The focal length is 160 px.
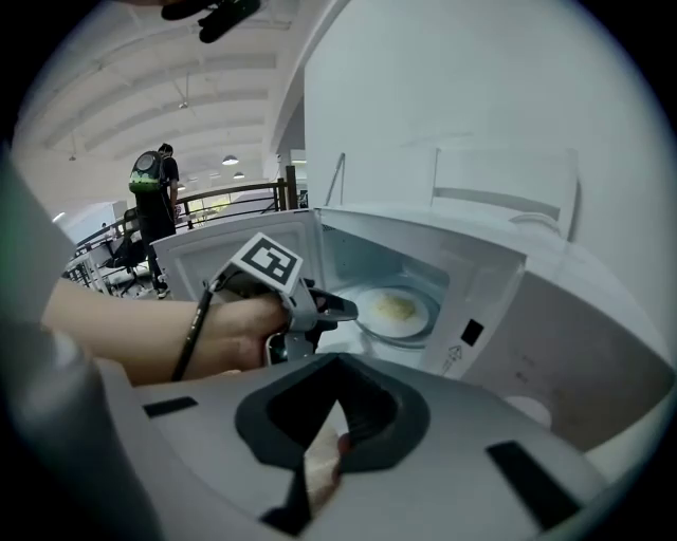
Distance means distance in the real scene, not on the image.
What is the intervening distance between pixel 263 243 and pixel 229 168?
688.8 centimetres

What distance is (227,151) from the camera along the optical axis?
13.258 ft

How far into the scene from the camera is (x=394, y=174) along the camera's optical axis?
51.5 centimetres

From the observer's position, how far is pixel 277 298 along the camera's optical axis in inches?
5.87

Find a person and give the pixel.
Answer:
[159,196]

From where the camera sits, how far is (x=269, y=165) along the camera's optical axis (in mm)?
4112

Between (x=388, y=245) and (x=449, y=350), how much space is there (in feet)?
0.380

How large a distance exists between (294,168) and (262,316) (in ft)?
8.966

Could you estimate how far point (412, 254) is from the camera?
0.137m

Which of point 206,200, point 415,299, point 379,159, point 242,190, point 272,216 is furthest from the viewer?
point 206,200

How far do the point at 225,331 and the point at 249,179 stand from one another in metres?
6.839

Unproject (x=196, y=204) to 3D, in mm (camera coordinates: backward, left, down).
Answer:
(-3047, 3629, -1710)

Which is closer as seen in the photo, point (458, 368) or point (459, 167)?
point (458, 368)

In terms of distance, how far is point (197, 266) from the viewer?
259 millimetres

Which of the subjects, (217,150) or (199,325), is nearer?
(199,325)

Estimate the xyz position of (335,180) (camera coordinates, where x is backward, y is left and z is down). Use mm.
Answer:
(-813, 25, -509)

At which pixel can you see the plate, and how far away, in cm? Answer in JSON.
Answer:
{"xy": [397, 310], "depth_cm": 33.2}

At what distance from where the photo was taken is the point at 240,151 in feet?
13.848

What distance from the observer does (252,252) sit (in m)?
0.146
